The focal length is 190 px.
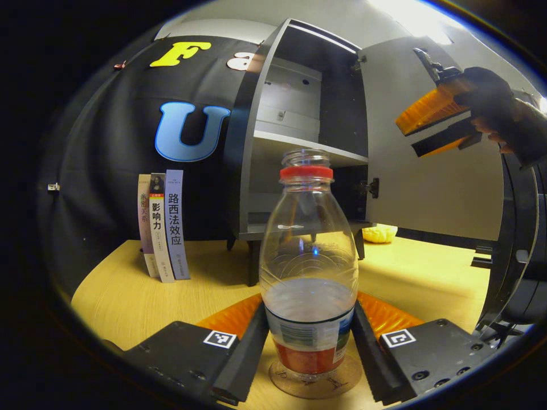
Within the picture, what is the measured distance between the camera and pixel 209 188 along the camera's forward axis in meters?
0.704

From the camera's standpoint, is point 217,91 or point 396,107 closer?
point 396,107

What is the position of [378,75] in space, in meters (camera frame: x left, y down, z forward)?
(-0.315, -0.503, 0.382)

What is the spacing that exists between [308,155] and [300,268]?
6.8cm

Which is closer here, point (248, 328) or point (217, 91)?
point (248, 328)

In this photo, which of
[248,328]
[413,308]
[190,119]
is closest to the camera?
[248,328]

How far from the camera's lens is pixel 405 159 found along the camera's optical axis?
13.80 inches

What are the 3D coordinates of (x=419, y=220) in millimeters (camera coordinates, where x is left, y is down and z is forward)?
(-331, 40, 320)

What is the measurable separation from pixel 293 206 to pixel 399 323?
101mm

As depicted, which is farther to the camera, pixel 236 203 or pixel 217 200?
pixel 217 200

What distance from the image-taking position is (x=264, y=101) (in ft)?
2.005

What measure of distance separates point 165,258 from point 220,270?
0.155m

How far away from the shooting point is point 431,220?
291 millimetres

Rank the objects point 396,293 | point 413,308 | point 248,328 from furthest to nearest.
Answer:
point 396,293
point 413,308
point 248,328

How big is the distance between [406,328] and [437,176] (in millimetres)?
395

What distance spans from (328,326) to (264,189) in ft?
1.886

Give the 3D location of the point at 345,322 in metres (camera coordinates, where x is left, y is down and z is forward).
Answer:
(-0.039, 0.081, 0.082)

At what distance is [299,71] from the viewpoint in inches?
25.43

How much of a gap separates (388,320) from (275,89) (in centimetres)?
83.5

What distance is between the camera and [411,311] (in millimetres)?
198

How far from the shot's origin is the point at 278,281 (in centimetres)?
9.0

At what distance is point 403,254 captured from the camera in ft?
1.623

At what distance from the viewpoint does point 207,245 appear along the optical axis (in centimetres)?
63.2
